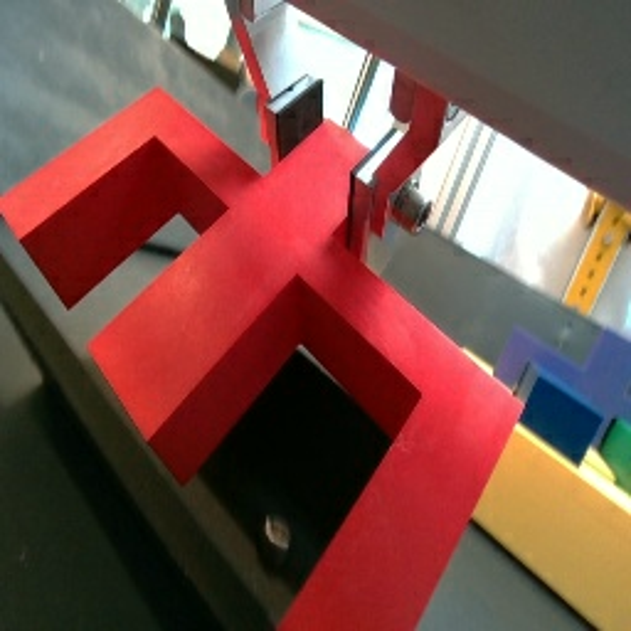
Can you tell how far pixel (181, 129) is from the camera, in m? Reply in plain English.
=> The distance between the lens and pixel (181, 129) is 0.139 meters.
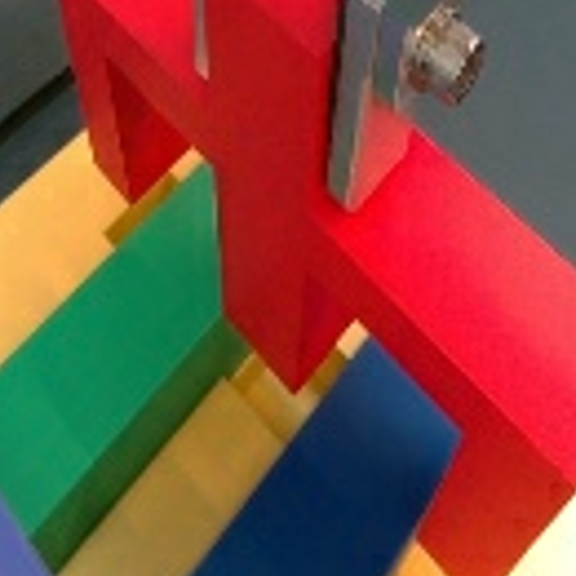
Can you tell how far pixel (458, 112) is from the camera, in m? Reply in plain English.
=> The distance between the lens and pixel (458, 112) is 0.362 meters.
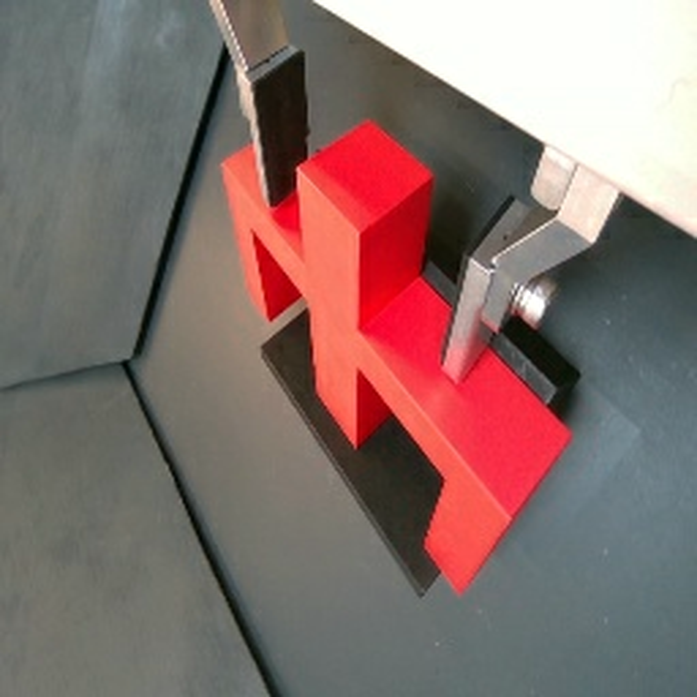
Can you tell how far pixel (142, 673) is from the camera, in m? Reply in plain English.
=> The distance between the lens and pixel (142, 673) is 0.278 meters.
